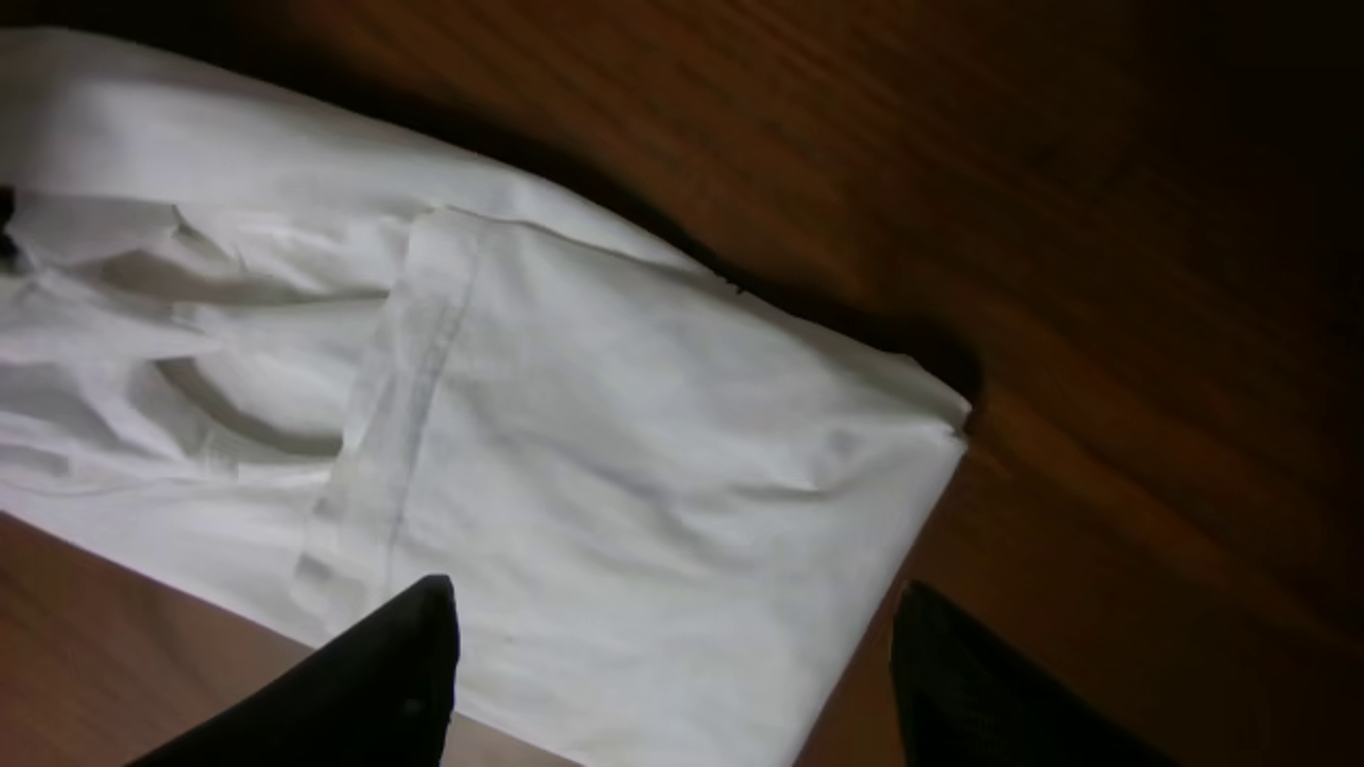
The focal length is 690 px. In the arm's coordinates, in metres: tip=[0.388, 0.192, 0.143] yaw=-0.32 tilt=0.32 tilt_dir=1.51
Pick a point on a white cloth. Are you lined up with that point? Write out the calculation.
White cloth: pixel (314, 288)
Going straight down, the gripper lands at: (713, 428)
Error right in the image ≈ -0.148 m
Error up in the image ≈ 0.048 m
Image right, in the arm's axes = (cos(yaw), sin(yaw)) = (cos(-0.32), sin(-0.32)) = (0.949, -0.315)
Image up, in the arm's axes = (-sin(yaw), cos(yaw)) = (0.315, 0.949)
Move = error right × image right + error up × image up = -0.148 × (0.949, -0.315) + 0.048 × (0.315, 0.949) = (-0.125, 0.092) m
Goal = tip + move = (0.388, 0.192) + (-0.125, 0.092) = (0.263, 0.284) m
Length of the move = √((-0.125)² + 0.092²) = 0.155 m
Lined up (within 0.02 m)? 0.155 ≥ 0.02, so no
